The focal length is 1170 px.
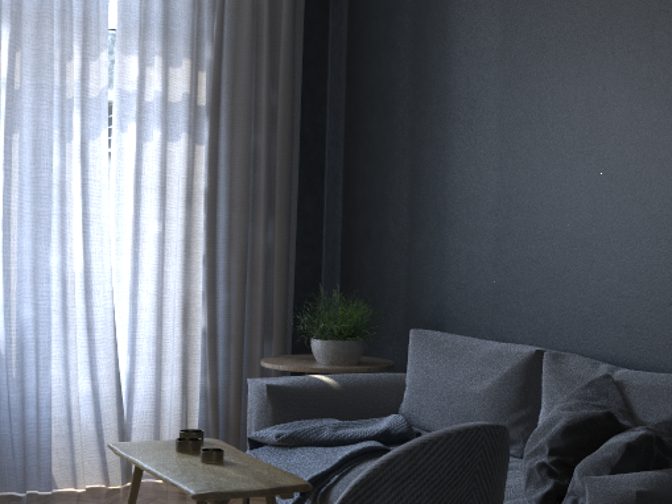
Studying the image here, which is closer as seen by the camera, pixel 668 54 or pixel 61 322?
pixel 668 54

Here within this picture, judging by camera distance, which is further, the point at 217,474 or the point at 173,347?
the point at 173,347

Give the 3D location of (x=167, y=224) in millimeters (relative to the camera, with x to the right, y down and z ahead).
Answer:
(-784, -128, 5533)

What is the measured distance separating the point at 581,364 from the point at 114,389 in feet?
7.96

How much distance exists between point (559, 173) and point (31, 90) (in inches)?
94.5

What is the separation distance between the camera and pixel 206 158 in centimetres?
566

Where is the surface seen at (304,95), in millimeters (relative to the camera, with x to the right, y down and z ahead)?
(-162, -811, 6073)

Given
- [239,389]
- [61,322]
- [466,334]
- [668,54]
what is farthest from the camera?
[239,389]

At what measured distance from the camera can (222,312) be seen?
5709mm

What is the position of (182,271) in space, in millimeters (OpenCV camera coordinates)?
(-721, 89, 5617)

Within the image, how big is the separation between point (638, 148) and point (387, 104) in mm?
1806

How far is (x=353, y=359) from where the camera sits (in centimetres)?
508

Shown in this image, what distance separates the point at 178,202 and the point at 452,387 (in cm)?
190

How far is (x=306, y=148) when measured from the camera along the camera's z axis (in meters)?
6.09

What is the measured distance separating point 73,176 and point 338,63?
1.53m

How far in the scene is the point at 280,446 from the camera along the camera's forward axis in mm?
4313

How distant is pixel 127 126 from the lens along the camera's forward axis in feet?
17.9

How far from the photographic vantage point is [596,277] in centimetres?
419

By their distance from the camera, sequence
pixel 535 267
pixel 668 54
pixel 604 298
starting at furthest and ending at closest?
1. pixel 535 267
2. pixel 604 298
3. pixel 668 54

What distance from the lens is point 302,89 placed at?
607 centimetres

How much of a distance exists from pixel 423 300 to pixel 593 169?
1284mm

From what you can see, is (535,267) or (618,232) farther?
(535,267)

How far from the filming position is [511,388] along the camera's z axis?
406 cm
